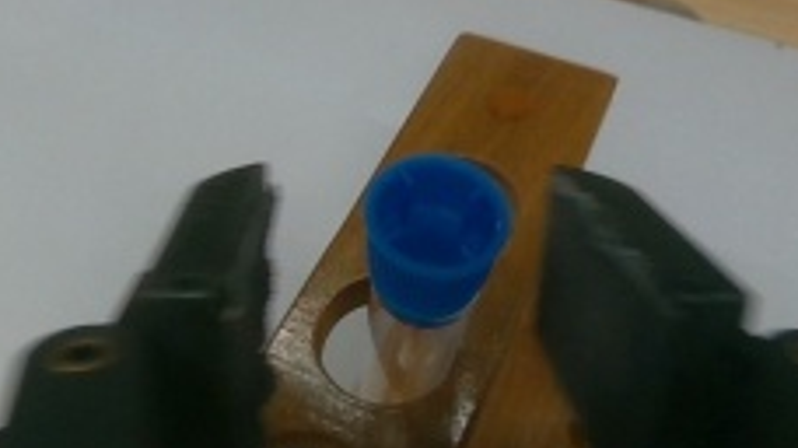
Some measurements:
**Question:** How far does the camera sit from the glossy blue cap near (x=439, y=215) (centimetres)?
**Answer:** 8.9

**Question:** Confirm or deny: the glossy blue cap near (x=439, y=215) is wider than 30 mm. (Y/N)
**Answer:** N

